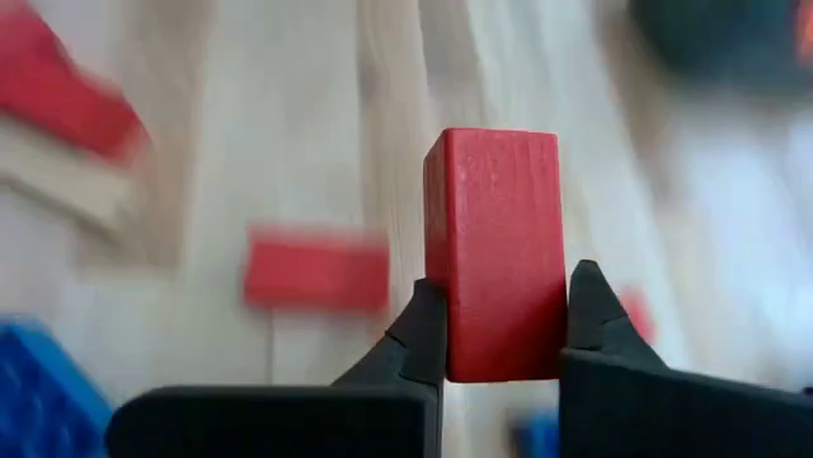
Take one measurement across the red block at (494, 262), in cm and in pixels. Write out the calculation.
Real size ≈ 5.9 cm
Edges: (491, 130), (498, 381)
Size in pixels = sqrt((498 - 491)^2 + (381 - 130)^2) = 251 px
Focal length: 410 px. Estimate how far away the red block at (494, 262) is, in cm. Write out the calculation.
Depth = focal length * real size / size in pixels = 410 * 5.9 / 251 = 9.6 cm
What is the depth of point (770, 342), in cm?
23.4
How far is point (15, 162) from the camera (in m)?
0.181
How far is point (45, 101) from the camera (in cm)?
17.8
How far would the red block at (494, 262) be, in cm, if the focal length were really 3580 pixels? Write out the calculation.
Depth = focal length * real size / size in pixels = 3580 * 5.9 / 251 = 84.2 cm
